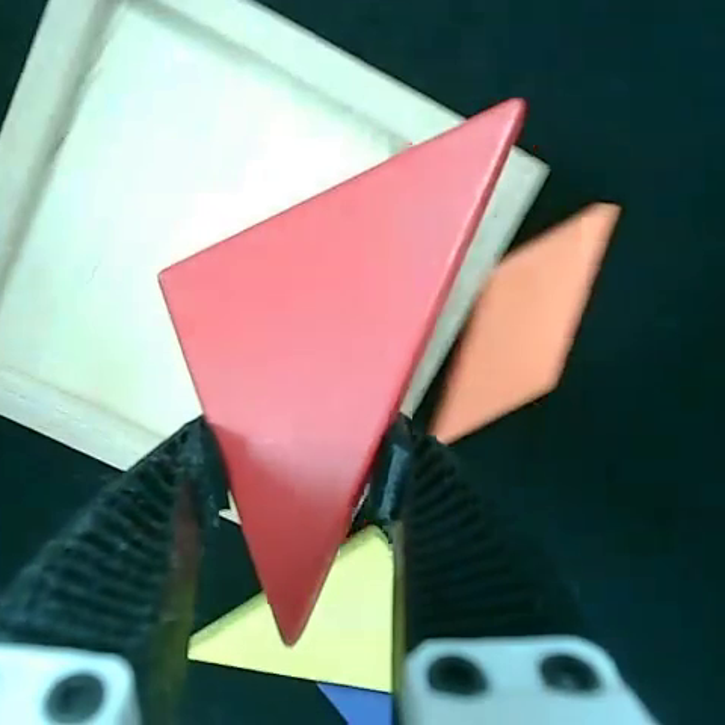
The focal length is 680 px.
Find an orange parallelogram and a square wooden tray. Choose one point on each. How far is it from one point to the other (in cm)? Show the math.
Orange parallelogram: at (529, 325), depth: about 18.2 cm
Square wooden tray: at (14, 387), depth: about 18.4 cm
Offset across the image: about 13.8 cm
Depth offset = 18.4 - 18.2 = 0.2 cm
Total distance = sqrt(offset across the image^2 + depth offset^2) = sqrt(13.8^2 + 0.2^2) = 13.8 cm
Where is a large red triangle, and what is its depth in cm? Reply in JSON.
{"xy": [331, 354], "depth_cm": 12.0}
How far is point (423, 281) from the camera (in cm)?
11.4
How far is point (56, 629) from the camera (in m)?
0.082
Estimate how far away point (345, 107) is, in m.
0.173
